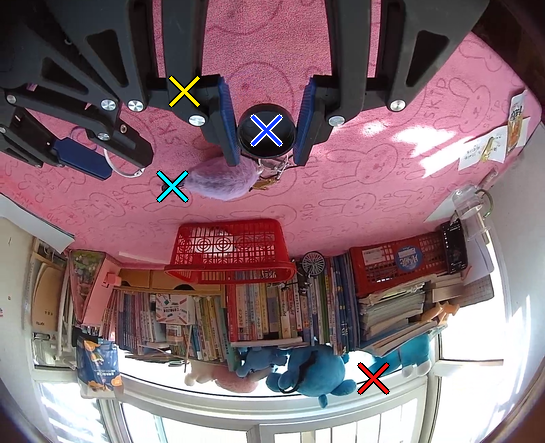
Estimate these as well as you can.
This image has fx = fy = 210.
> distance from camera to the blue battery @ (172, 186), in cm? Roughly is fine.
24 centimeters.
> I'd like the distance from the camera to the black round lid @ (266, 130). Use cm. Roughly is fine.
11 centimeters.
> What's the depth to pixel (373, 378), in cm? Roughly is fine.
48 centimeters.
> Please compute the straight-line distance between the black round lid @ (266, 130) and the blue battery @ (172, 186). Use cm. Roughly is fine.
17 centimeters.
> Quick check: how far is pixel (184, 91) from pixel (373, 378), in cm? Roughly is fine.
83 centimeters.
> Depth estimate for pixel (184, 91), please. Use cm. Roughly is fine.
6 centimeters.
